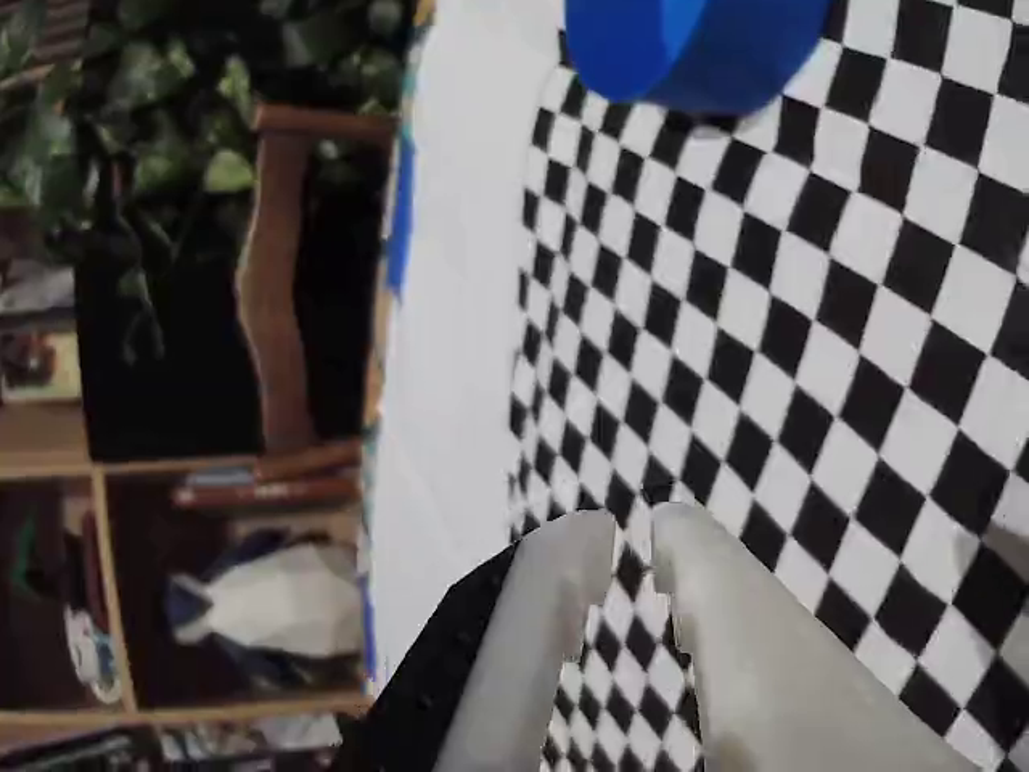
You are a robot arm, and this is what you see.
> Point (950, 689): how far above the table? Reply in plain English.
Its height is 0.0 inches.
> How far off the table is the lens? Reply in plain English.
It's 6.7 inches up.
